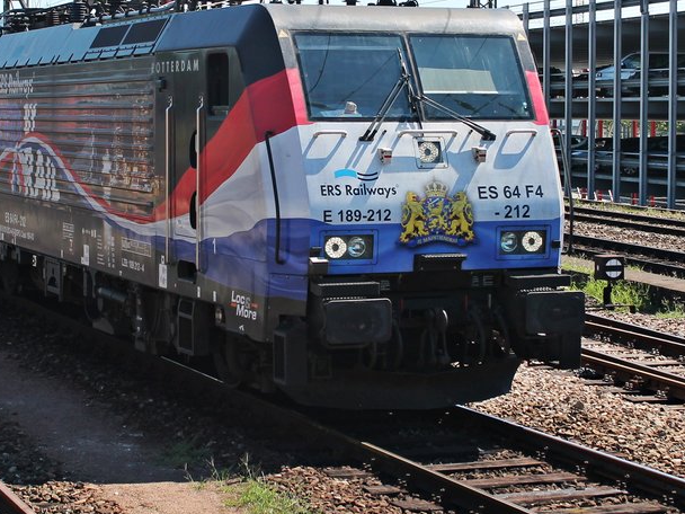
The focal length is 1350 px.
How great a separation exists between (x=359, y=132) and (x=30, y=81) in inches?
237

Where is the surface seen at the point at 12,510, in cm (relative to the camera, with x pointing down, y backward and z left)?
(160, -859, 208)

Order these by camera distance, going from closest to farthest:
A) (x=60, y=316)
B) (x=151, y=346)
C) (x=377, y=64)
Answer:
(x=377, y=64)
(x=151, y=346)
(x=60, y=316)

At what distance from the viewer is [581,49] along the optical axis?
47.6 m

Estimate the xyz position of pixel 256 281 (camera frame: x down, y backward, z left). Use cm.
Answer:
(18, -989, 63)

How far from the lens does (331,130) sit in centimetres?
977

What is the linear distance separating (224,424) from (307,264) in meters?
2.10

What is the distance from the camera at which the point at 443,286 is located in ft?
33.9

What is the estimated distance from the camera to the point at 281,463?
983 cm

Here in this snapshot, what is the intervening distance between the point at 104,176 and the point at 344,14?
340 centimetres

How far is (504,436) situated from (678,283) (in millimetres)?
9721

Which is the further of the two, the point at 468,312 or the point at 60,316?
the point at 60,316

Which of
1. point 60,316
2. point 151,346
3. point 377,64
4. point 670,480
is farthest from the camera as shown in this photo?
point 60,316

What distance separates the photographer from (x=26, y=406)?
12.1m

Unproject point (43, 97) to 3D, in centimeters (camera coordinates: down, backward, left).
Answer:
(-169, -1427, 317)

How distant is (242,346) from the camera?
429 inches

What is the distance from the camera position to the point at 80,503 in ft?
29.1

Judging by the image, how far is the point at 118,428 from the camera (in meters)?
11.1

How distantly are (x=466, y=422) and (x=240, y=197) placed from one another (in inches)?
100

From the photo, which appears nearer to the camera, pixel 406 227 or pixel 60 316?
pixel 406 227

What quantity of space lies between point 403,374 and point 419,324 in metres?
0.40

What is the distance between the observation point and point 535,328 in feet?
33.8
